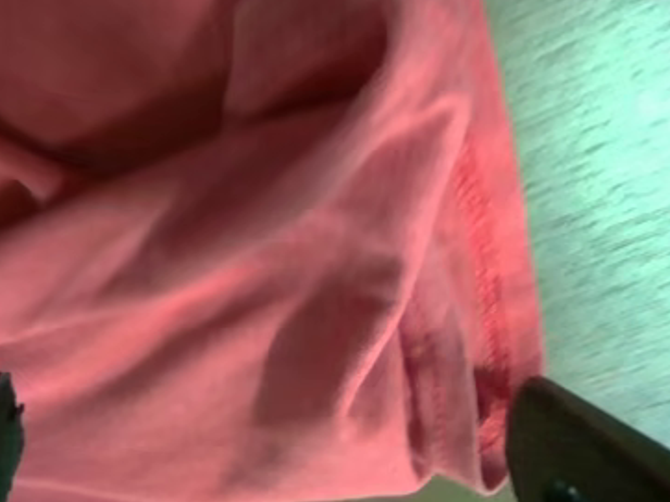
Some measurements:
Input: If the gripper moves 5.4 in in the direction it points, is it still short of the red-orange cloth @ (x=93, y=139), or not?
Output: no
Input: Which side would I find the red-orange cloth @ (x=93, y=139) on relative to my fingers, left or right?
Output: Left!
